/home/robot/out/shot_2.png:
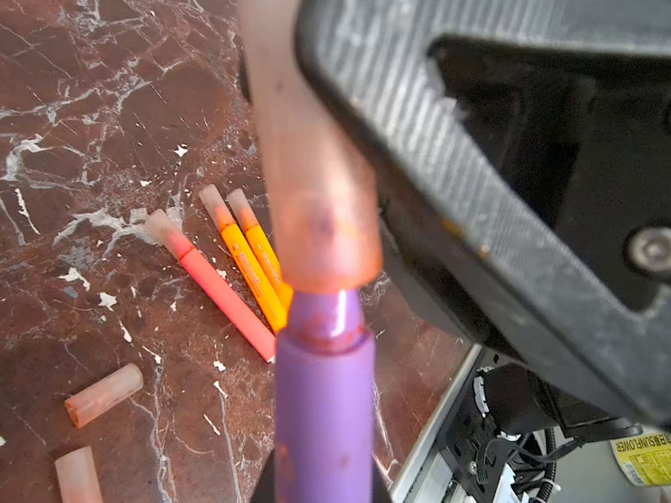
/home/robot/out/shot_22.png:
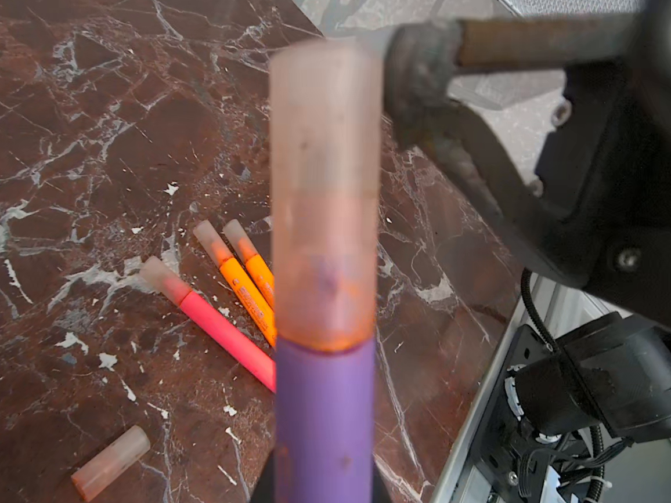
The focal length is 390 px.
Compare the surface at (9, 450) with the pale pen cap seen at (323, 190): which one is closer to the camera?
pale pen cap seen at (323, 190)
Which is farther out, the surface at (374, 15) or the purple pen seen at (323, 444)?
surface at (374, 15)
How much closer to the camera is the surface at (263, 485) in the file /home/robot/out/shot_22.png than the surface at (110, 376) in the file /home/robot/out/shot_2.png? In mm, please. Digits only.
136
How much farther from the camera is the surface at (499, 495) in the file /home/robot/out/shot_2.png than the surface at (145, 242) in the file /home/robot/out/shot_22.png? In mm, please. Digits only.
87
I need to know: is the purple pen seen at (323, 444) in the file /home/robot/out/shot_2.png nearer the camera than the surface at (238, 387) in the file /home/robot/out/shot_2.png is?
Yes
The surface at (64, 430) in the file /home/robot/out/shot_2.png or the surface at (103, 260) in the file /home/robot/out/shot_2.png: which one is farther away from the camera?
surface at (103, 260) in the file /home/robot/out/shot_2.png
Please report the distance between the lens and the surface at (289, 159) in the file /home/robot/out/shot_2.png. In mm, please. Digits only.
49
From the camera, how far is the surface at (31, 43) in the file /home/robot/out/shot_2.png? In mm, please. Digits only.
289
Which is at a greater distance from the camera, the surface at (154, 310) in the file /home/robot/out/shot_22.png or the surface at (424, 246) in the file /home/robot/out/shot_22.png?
surface at (424, 246) in the file /home/robot/out/shot_22.png
